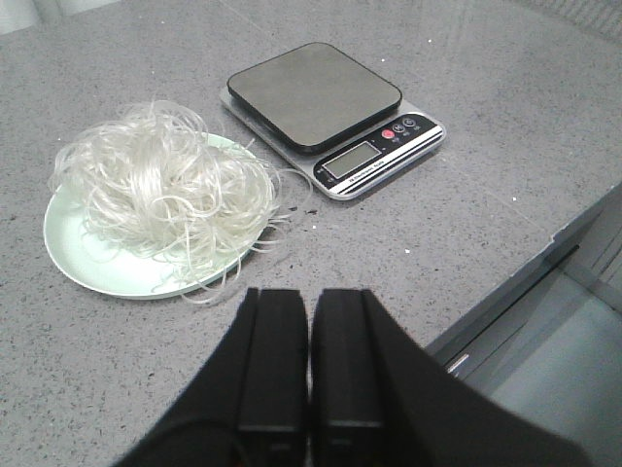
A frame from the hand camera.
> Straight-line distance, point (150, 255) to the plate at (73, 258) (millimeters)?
57 mm.
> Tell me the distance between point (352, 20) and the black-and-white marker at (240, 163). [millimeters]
Not visible.
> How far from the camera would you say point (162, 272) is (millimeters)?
366 mm.
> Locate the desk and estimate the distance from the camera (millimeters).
(437, 224), 410 mm
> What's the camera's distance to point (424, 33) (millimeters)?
631 mm.
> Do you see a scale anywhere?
Yes.
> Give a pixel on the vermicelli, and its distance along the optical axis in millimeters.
(165, 190), 343 mm
